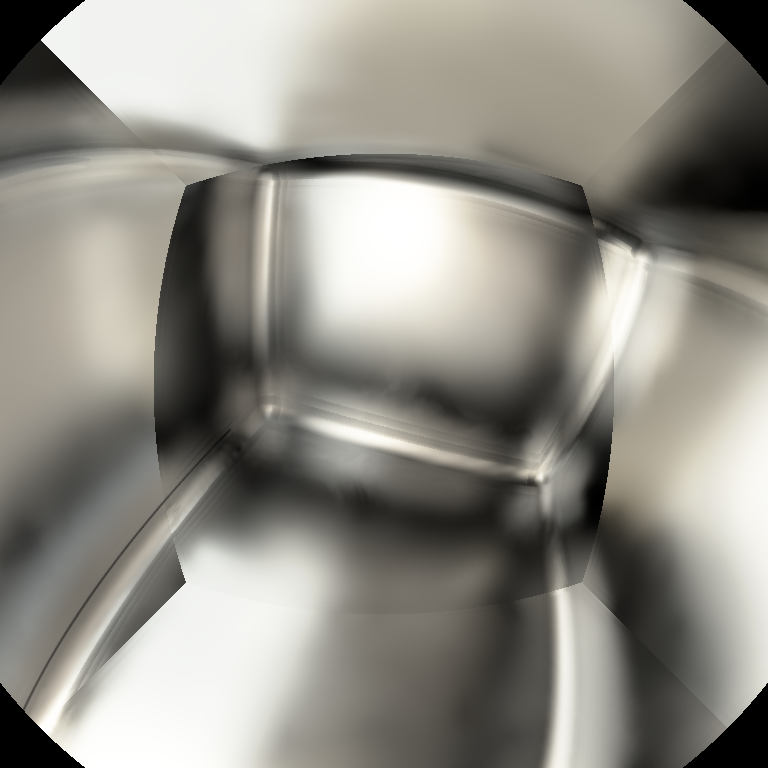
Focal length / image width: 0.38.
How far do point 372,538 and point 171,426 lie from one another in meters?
0.152

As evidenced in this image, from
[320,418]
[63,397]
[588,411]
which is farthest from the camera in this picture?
[320,418]

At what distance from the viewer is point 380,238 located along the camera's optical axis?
0.176m

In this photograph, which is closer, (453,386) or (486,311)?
(486,311)

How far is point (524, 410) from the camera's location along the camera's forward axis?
211 millimetres

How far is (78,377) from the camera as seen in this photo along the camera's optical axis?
8.1 centimetres

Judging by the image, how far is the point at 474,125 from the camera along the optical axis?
0.207 ft

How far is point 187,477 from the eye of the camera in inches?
6.80

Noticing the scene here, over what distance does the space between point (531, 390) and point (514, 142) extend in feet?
0.567

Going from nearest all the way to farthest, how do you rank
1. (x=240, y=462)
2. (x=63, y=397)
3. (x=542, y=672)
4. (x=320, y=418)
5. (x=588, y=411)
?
(x=63, y=397)
(x=542, y=672)
(x=588, y=411)
(x=240, y=462)
(x=320, y=418)

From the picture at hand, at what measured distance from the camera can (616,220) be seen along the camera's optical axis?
110mm

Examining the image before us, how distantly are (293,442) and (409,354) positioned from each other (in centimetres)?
12.6

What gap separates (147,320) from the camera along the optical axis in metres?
0.118

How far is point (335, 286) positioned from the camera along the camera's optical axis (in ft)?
0.652

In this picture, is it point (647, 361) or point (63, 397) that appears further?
point (647, 361)

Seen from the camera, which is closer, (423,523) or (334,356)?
(423,523)

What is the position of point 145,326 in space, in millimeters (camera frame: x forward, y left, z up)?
(118, 127, 31)

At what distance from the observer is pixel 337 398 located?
0.808ft

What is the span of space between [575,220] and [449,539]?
0.750 ft

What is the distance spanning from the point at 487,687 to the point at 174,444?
0.242 metres

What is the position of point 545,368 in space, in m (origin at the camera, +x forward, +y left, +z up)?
(0.191, -0.117, 0.011)

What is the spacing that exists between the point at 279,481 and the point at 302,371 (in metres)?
0.093

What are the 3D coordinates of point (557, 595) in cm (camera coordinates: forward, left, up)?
(13.8, -11.8, -14.4)
